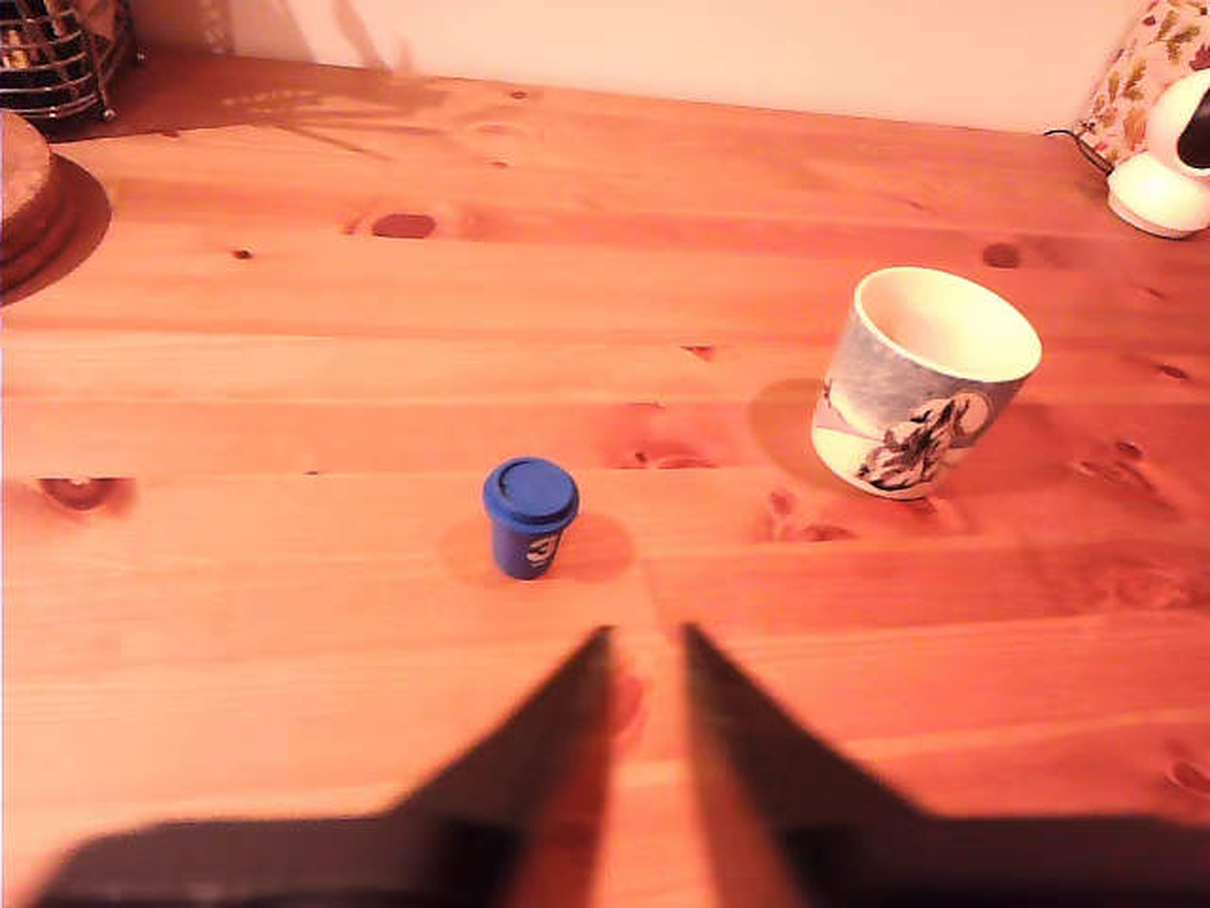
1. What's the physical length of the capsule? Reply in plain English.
A ruler laid along the capsule would read about 4.9 centimetres.
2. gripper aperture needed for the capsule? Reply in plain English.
The real width of the capsule is roughly 3.1 centimetres.
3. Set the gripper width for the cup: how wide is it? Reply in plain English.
A gripper closing on the cup needs an opening of about 7.4 centimetres.
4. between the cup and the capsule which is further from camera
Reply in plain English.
Of the cup and the capsule, the one farther from the camera is the cup.
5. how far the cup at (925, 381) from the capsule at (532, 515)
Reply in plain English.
The direct distance between the cup and the capsule works out to 17.5 centimetres.
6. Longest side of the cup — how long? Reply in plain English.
A ruler laid along the cup would read about 11.2 centimetres.
